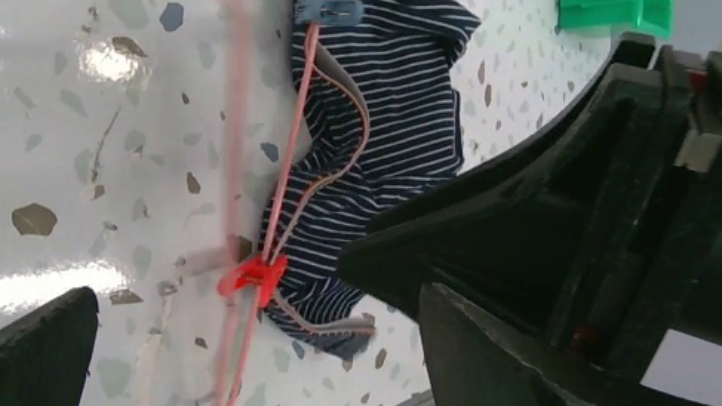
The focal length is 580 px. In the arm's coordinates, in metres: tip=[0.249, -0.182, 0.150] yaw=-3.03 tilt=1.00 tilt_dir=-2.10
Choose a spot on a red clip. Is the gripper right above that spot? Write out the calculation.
Red clip: at (260, 274)
Going straight down, the gripper lands at: (45, 231)
Offset right in the image ≈ 0.109 m
Offset up in the image ≈ -0.033 m
Image right, in the arm's axes = (cos(yaw), sin(yaw)) = (cos(-3.03), sin(-3.03)) = (-0.994, -0.111)
Image up, in the arm's axes = (-sin(yaw), cos(yaw)) = (0.111, -0.994)
Move = offset right × image right + offset up × image up = 0.109 × (-0.994, -0.111) + (-0.033) × (0.111, -0.994) = (-0.112, 0.021) m
New position = tip + move = (0.249, -0.182) + (-0.112, 0.021) = (0.137, -0.161) m
Length of the move = √((-0.112)² + 0.021²) = 0.114 m
Lined up (within 0.02 m)? 0.114 ≥ 0.02, so no
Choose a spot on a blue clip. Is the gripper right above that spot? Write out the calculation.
Blue clip: at (313, 9)
Going straight down, the gripper lands at: (45, 231)
Offset right in the image ≈ 0.148 m
Offset up in the image ≈ 0.114 m
Image right, in the arm's axes = (cos(yaw), sin(yaw)) = (cos(-3.03), sin(-3.03)) = (-0.994, -0.111)
Image up, in the arm's axes = (-sin(yaw), cos(yaw)) = (0.111, -0.994)
Move = offset right × image right + offset up × image up = 0.148 × (-0.994, -0.111) + 0.114 × (0.111, -0.994) = (-0.134, -0.130) m
New position = tip + move = (0.249, -0.182) + (-0.134, -0.130) = (0.115, -0.312) m
Length of the move = √((-0.134)² + (-0.130)²) = 0.187 m
Lined up (within 0.02 m)? 0.187 ≥ 0.02, so no
